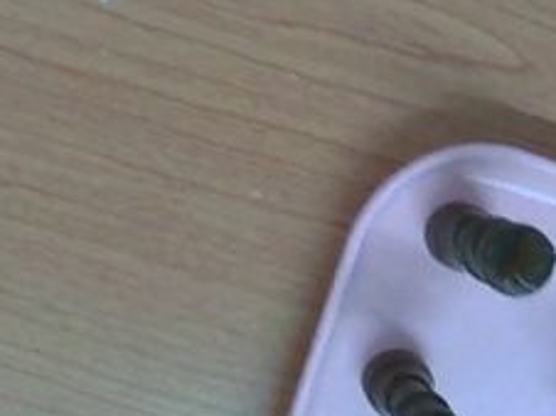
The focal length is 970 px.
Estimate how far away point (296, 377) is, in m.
0.251
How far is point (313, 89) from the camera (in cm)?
24.5
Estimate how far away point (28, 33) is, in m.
0.239
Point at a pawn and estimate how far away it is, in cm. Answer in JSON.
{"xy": [505, 254], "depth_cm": 20.1}
